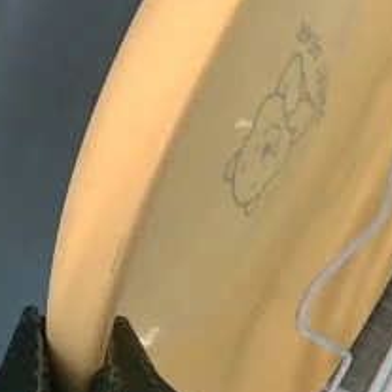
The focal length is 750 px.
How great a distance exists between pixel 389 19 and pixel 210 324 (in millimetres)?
80

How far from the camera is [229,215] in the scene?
0.532 ft

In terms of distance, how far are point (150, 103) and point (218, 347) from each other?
9.7 cm

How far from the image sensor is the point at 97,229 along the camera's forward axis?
0.107 meters

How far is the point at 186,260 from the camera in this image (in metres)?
0.156

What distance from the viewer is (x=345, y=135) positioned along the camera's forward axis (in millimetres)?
187

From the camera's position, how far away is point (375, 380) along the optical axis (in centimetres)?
27.8

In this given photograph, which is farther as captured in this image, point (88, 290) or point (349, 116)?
point (349, 116)

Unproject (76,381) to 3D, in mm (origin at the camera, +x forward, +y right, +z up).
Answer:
(114, -19, -29)

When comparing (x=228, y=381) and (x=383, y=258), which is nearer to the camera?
(x=228, y=381)

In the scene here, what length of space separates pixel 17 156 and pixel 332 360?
0.136 meters

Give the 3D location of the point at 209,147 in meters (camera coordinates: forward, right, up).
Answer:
(0.142, 0.002, 0.009)

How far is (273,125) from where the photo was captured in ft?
0.517

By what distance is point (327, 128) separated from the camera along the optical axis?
0.177 m

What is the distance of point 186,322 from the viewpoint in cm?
16.8

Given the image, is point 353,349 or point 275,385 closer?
point 275,385

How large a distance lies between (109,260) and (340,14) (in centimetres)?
7.9
